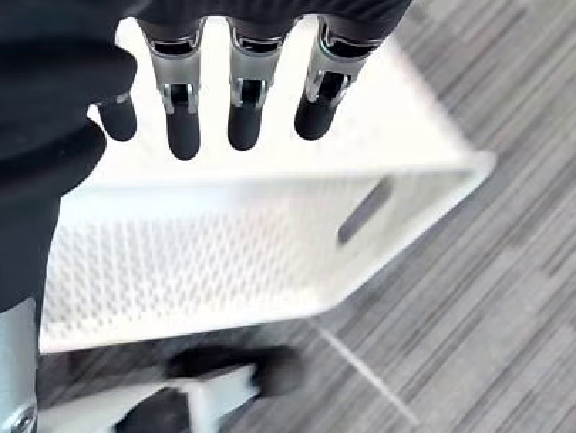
how far between the basket at (258, 237) and point (504, 208)
Give it in cm. A rough figure will do. Number only. Answer: 45
How far is point (461, 325) away from point (141, 419)? Give it in cm. A rough figure will do. Number only. Answer: 51
What's the difference between how far the basket at (258, 237) is and how far point (305, 124) is from the camera? Give it in cm. A rough figure will do. Number only. Answer: 28
What's the z-distance of point (216, 292) from the camera? Give it in cm. A rough figure will do. Number only. Answer: 43
